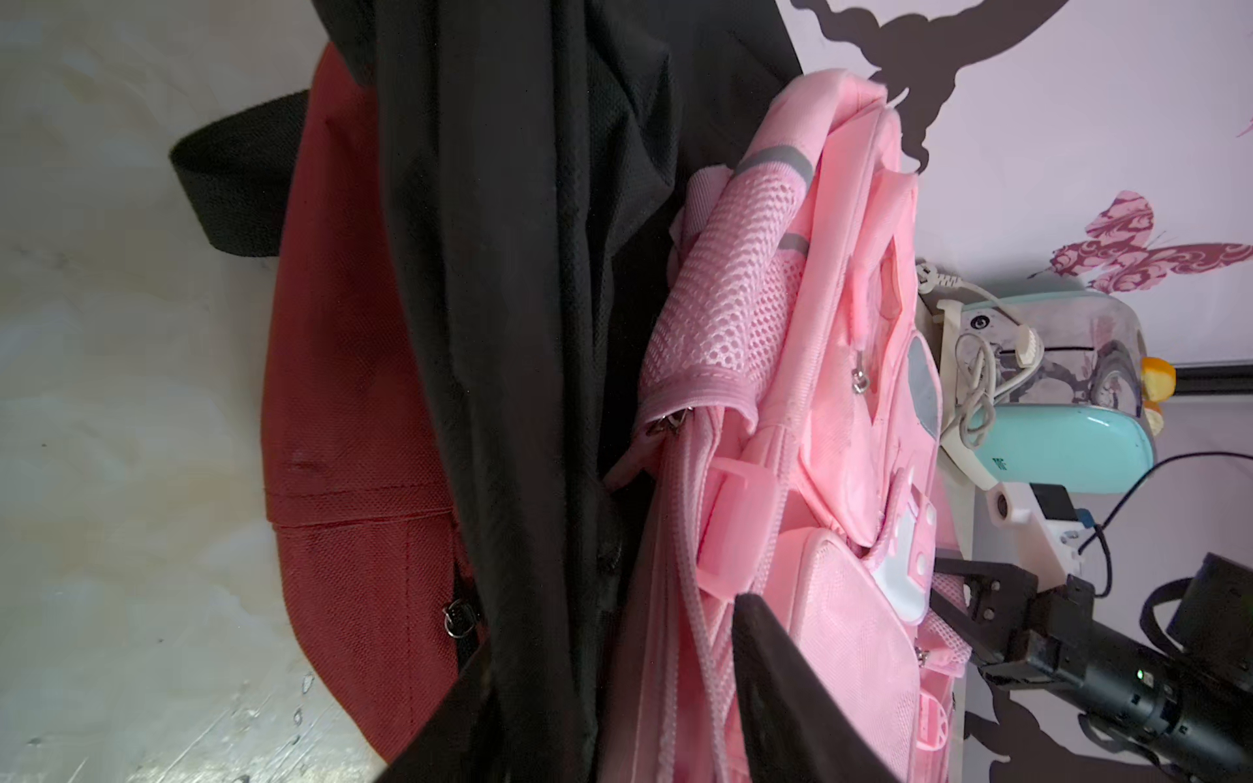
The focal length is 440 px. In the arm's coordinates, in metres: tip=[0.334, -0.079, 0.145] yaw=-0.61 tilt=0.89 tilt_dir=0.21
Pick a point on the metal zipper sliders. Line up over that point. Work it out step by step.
Metal zipper sliders: pixel (669, 423)
Where the gripper would land: (442, 535)
Gap right in the picture ≈ 0.018 m
Gap up in the picture ≈ 0.042 m
Picture right, in the arm's axes = (cos(yaw), sin(yaw)) = (cos(-0.61), sin(-0.61)) = (0.820, -0.573)
Picture up, in the arm's axes = (-sin(yaw), cos(yaw)) = (0.573, 0.820)
Move = gap right × picture right + gap up × picture up = 0.018 × (0.820, -0.573) + 0.042 × (0.573, 0.820) = (0.039, 0.024) m
Target = tip + move = (0.334, -0.079) + (0.039, 0.024) = (0.373, -0.055) m
Distance to move = √(0.039² + 0.024²) = 0.046 m
Lined up before the move (within 0.02 m)? 0.046 ≥ 0.02, so no
